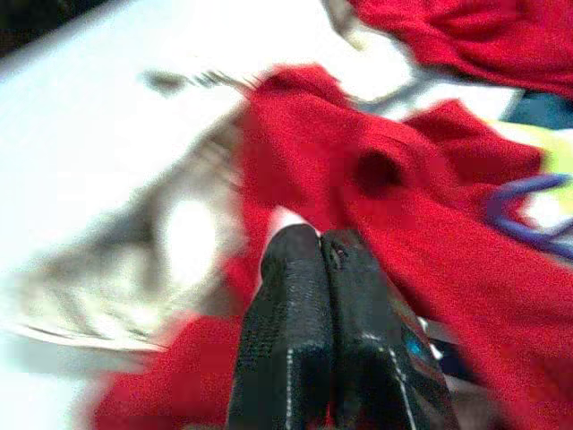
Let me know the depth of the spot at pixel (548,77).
24.2cm

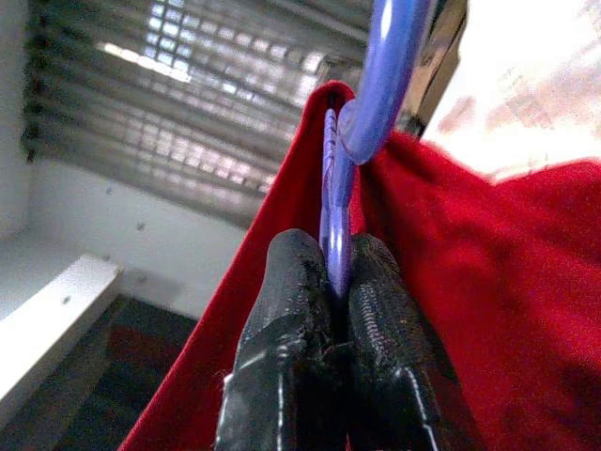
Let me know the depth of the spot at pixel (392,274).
7.3cm

